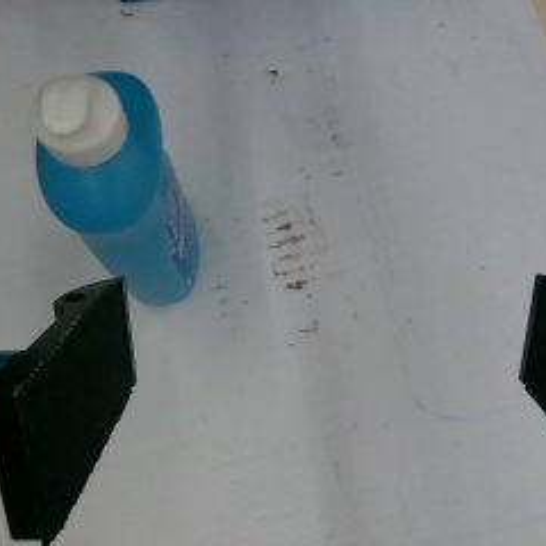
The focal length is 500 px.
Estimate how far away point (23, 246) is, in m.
0.361
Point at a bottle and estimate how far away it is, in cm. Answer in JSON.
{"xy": [105, 174], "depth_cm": 19.4}
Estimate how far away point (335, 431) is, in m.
0.339
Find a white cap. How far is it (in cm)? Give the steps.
Pixel: (78, 112)
Edges: (35, 120), (126, 120)
Span in pixels = 126 − 35 = 91 px
Real span ≈ 3.1 cm
Depth = focal length × real span / span in pixels = 500 × 3.1 / 91 = 17.0 cm
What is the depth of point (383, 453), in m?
0.336
